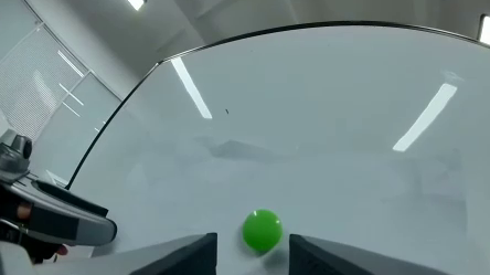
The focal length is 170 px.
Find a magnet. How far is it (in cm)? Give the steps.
Pixel: (262, 231)
Opposite edges: (246, 246), (278, 215)
Size in the image = sqrt((278 - 246)**2 + (246 - 215)**2) = 45 px
Physical size ~ 3.1 cm
Distance from the camera = focal length * physical size / size in the image = 170 * 3.1 / 45 = 11.7 cm
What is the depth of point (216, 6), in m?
2.037
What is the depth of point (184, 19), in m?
2.141
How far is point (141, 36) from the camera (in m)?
2.510
